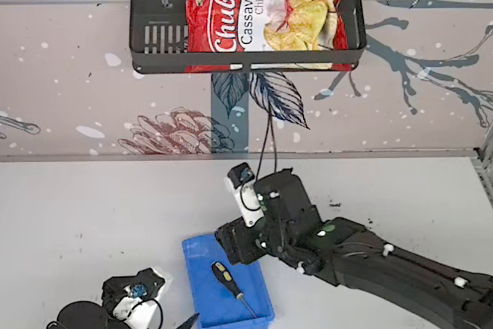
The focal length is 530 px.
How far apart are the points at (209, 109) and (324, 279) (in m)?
0.618
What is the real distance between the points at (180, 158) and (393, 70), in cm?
51.2
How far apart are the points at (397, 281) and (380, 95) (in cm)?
68.6
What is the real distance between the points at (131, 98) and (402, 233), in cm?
63.9
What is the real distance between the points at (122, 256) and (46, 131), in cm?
37.1
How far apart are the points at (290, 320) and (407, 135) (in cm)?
54.6
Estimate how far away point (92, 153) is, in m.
1.270
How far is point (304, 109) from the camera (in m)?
1.202
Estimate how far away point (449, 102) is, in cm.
117.1
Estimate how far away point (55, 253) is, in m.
1.074
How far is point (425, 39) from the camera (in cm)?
106.1
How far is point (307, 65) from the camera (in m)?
0.923
